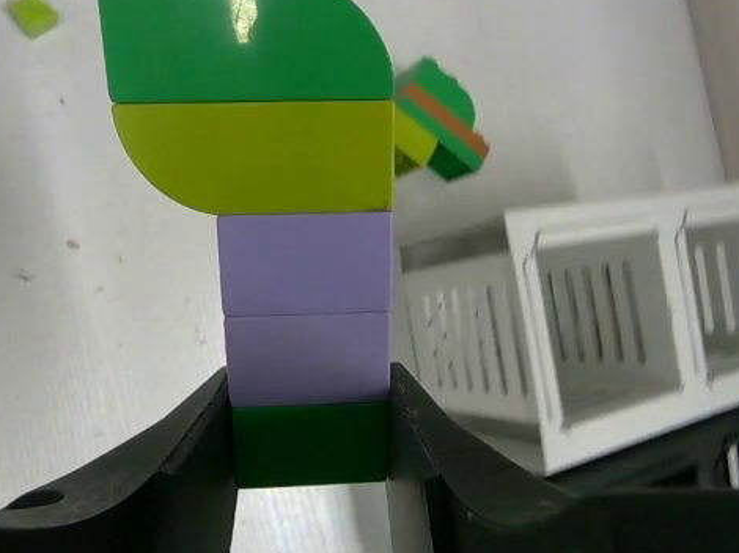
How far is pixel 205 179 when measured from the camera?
10.6 centimetres

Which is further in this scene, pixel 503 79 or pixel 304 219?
pixel 503 79

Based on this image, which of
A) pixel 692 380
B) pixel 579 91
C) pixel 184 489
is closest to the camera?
pixel 184 489

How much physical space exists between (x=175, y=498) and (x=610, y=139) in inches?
18.06

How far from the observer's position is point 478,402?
0.971 ft

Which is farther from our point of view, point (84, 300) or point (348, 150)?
point (84, 300)

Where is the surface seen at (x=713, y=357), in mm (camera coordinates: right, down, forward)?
(194, 46, 358)

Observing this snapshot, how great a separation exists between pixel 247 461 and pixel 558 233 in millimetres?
181

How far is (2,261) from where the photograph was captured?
27.9 cm

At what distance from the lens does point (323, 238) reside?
11.3 centimetres

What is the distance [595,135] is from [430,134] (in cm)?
16.9

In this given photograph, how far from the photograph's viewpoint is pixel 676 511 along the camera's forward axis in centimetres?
3.3

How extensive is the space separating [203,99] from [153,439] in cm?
5.5

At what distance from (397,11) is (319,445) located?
1.099ft

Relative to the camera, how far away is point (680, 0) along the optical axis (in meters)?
0.522

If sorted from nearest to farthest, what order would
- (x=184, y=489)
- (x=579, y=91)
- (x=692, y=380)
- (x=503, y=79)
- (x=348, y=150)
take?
(x=184, y=489)
(x=348, y=150)
(x=692, y=380)
(x=503, y=79)
(x=579, y=91)

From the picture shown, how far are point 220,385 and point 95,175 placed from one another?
217mm

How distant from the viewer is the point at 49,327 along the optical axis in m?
0.285

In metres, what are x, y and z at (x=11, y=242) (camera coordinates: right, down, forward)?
(-0.167, -0.016, 0.281)

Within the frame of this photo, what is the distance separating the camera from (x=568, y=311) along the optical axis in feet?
1.125

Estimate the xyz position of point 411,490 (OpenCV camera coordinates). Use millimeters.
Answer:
(6, 31, 90)

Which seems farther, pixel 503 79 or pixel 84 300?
pixel 503 79

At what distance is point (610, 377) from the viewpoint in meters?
0.321
